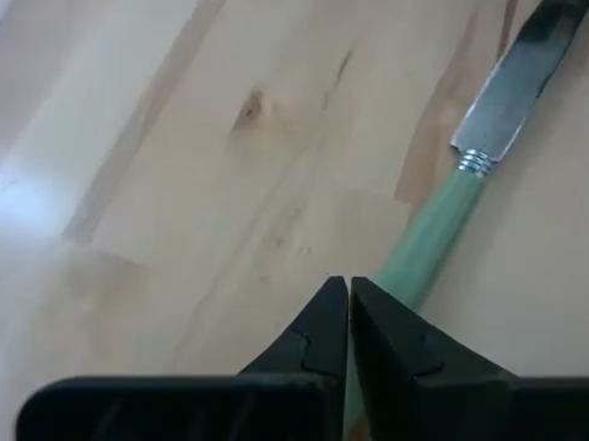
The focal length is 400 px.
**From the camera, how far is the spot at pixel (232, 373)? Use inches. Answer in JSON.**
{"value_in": 4.7}

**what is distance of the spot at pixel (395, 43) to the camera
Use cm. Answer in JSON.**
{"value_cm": 15.2}

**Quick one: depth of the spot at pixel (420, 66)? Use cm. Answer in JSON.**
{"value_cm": 14.6}

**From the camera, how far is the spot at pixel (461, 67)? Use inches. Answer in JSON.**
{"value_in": 5.6}

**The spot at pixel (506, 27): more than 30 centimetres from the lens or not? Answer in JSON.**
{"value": false}

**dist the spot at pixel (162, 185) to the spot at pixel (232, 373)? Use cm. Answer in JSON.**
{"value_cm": 7.1}

